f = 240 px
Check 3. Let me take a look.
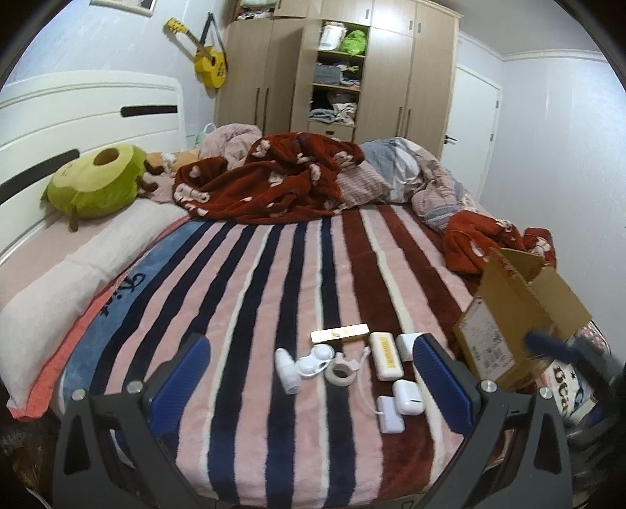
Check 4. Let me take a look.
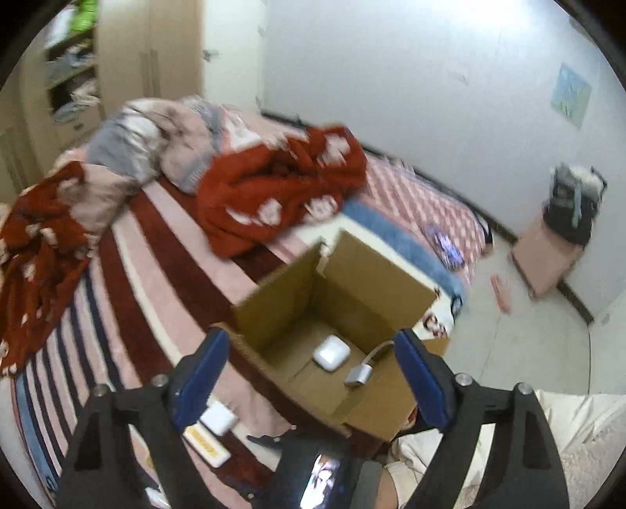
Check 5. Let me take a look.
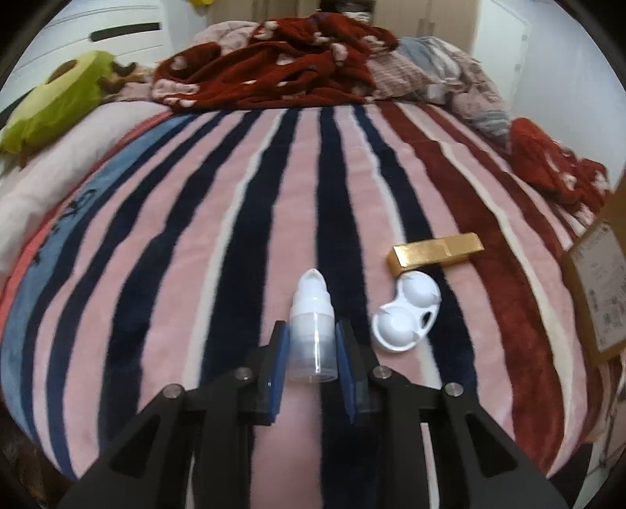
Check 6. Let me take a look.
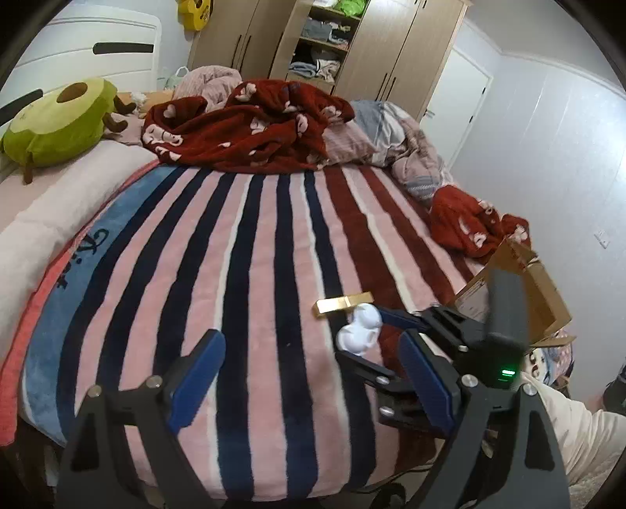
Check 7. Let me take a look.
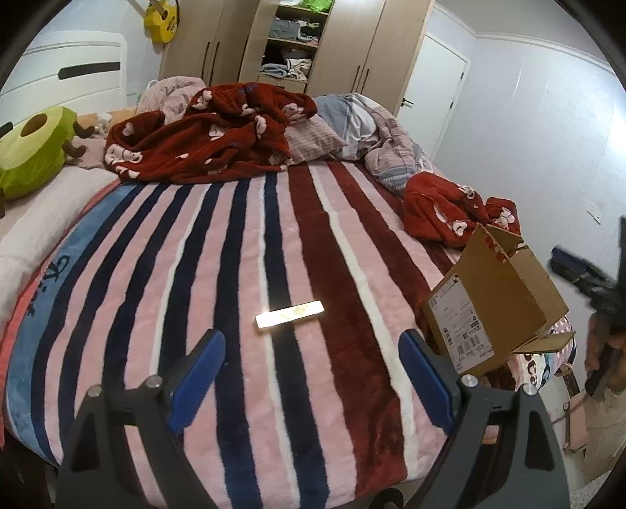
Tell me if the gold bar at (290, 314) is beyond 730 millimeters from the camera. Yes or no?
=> No.
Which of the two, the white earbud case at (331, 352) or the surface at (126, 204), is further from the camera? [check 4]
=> The surface at (126, 204).
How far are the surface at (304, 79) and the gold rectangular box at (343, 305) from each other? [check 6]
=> 2039 millimeters.
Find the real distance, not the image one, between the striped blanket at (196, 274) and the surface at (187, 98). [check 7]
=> 726 millimeters.
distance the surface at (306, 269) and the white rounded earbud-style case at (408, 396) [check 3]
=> 332 millimeters.
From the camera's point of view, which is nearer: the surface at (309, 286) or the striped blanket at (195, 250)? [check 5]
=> The surface at (309, 286).
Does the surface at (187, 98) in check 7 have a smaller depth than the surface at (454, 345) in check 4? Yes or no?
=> Yes.
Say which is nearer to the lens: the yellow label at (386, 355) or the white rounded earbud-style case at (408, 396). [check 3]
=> The white rounded earbud-style case.
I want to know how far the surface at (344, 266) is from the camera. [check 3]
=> 530 millimeters.
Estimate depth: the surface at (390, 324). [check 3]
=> 392 millimeters.
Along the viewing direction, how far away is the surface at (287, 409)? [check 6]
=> 219 millimeters.
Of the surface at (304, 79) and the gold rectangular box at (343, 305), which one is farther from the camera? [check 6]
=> The surface at (304, 79).
